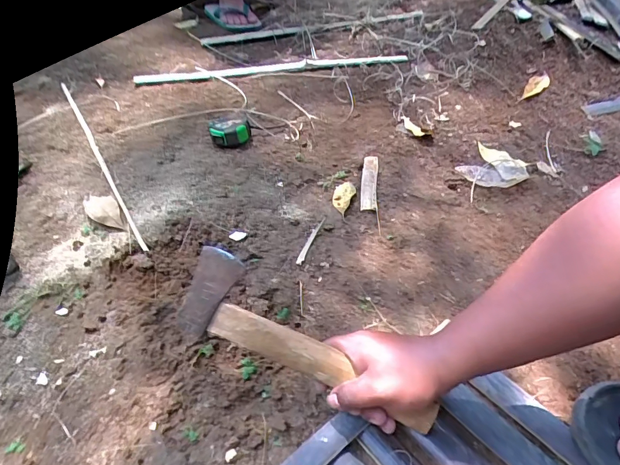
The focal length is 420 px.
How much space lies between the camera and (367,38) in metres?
1.174

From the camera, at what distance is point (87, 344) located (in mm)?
521

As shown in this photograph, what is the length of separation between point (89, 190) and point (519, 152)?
0.781 metres

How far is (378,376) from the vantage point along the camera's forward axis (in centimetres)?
38.0

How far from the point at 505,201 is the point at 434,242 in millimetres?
166

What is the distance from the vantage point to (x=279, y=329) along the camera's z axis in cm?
41.2

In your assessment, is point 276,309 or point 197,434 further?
point 276,309

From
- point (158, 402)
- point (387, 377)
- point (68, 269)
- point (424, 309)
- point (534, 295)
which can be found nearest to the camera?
point (534, 295)

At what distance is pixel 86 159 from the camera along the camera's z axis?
80.8 cm

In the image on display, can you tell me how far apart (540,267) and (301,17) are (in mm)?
1166

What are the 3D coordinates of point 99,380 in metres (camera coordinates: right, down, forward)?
(-0.243, 0.171, 0.487)

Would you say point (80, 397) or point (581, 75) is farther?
point (581, 75)

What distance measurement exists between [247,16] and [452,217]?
995 millimetres

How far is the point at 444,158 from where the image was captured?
783 mm

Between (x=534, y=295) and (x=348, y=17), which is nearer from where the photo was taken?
(x=534, y=295)

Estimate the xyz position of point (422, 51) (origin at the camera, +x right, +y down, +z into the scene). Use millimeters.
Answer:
(290, -468, 1086)

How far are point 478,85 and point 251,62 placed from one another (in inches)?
22.54

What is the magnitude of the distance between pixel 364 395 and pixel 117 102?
88.3 centimetres

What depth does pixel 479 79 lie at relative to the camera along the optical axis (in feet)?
3.186

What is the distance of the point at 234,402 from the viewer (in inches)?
18.47

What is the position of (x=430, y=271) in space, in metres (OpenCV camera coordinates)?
(0.167, 0.055, 0.586)

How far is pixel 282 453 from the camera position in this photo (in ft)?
1.390

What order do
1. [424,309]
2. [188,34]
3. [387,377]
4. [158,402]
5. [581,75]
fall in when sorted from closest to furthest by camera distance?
[387,377] < [158,402] < [424,309] < [581,75] < [188,34]
